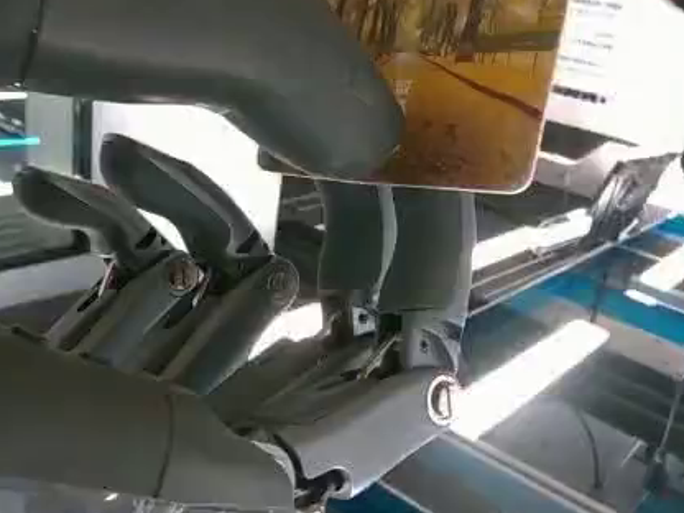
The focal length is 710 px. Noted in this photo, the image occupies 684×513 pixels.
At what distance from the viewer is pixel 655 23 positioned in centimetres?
656.0

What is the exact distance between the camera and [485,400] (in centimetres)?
291.9

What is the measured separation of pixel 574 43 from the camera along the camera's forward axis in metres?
7.016

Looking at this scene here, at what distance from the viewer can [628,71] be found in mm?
6796

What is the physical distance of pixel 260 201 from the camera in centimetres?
403.9

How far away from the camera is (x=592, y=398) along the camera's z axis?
3.570 metres

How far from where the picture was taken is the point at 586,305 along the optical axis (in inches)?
175.83
